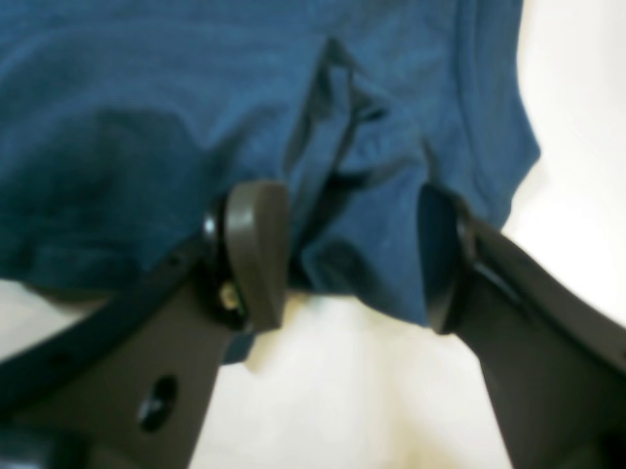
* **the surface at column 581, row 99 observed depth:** 14.2cm
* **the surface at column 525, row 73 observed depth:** 14.4cm
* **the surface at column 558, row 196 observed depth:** 14.6cm
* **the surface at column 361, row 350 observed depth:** 16.1cm
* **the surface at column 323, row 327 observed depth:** 16.3cm
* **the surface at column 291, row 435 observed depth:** 16.7cm
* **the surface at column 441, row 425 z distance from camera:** 16.0cm
